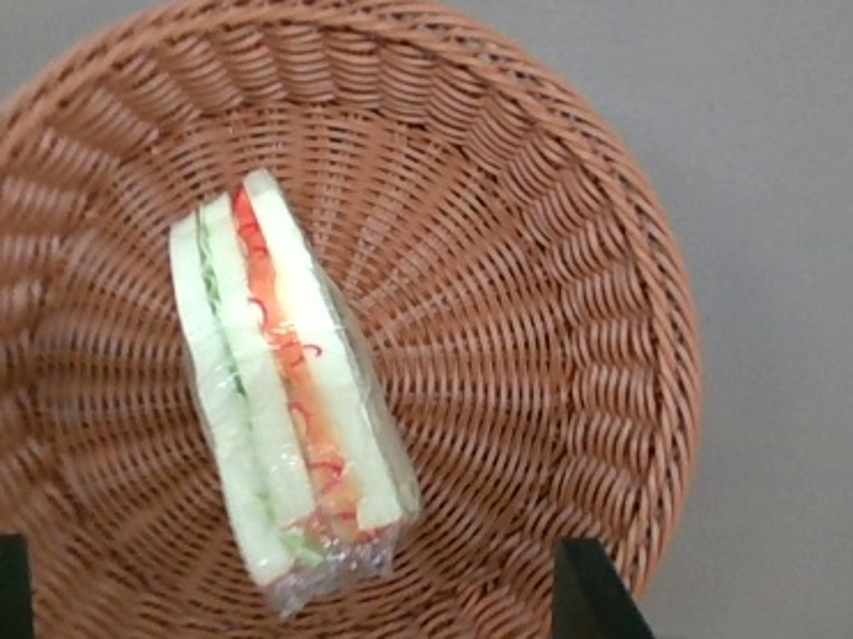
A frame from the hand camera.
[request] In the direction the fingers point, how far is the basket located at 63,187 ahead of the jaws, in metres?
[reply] roughly 0.194 metres
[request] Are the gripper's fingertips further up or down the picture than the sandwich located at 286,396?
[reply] down
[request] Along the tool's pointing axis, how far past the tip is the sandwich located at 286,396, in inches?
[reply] roughly 4.2 inches
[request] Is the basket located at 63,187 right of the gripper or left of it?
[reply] left
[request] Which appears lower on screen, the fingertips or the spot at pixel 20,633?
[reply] the spot at pixel 20,633
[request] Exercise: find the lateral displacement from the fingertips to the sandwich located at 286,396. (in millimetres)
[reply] left: 11 millimetres
